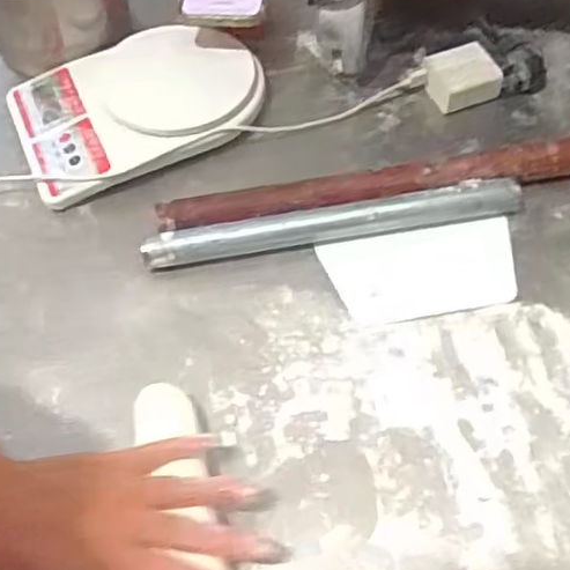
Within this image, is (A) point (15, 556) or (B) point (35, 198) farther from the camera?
(B) point (35, 198)

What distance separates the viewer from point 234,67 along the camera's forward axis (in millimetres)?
665

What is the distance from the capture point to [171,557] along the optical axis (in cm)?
41.0

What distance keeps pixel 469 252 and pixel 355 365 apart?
129 millimetres

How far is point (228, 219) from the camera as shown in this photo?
0.570 metres

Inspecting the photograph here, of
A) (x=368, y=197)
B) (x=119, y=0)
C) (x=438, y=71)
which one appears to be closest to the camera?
(x=368, y=197)

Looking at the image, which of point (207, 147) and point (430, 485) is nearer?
point (430, 485)

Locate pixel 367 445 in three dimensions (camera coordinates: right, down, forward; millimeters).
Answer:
(55, 107, 490)

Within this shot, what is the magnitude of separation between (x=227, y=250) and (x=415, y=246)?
14.7 centimetres

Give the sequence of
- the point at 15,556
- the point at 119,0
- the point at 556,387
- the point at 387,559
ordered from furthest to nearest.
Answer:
1. the point at 119,0
2. the point at 556,387
3. the point at 387,559
4. the point at 15,556

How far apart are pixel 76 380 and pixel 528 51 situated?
0.477m

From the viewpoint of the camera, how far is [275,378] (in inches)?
20.51

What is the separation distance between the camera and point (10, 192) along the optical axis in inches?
23.71

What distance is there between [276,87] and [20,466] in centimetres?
41.4

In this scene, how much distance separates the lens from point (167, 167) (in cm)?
62.0

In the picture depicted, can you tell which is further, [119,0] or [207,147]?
[119,0]

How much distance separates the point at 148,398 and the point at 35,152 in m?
0.258

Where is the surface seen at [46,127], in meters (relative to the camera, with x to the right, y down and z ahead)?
(-0.206, -0.136, 0.631)

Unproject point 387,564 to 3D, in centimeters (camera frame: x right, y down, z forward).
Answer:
(6.2, 16.9, 44.6)

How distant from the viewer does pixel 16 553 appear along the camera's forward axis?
38.9 centimetres

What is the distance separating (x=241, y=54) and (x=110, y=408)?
0.341m

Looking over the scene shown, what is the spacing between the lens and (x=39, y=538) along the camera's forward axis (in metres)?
0.391

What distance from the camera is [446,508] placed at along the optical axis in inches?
18.16
